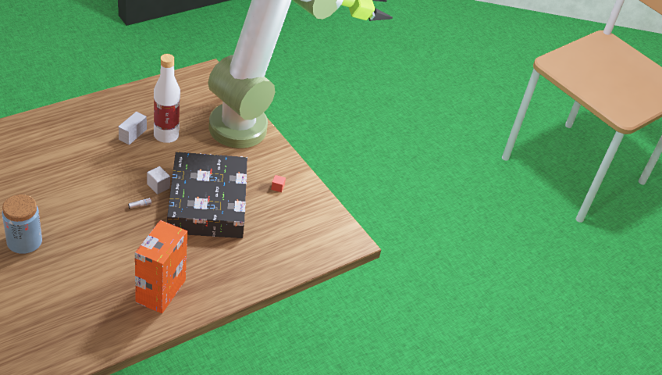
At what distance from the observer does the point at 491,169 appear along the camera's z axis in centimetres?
350.1

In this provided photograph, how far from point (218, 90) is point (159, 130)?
0.172 m

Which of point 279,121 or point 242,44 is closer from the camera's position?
point 242,44

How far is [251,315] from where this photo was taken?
112.77 inches

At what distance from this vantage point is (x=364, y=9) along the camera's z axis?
2.371 meters

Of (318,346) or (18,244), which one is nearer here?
(18,244)

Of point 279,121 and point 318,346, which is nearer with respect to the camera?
point 318,346

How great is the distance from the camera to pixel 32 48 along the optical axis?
11.967 ft

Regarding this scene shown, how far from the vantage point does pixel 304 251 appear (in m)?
2.038

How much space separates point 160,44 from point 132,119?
1643 mm

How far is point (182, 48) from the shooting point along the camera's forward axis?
12.396ft

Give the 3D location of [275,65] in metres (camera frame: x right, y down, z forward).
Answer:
(-0.229, -0.500, 3.780)

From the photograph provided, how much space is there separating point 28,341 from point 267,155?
2.414 feet

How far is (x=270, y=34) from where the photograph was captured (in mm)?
2093

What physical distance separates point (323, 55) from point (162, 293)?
2.205 meters

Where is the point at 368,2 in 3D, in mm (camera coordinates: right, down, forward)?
(98, -476, 2380)

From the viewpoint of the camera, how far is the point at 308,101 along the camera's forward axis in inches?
143.50
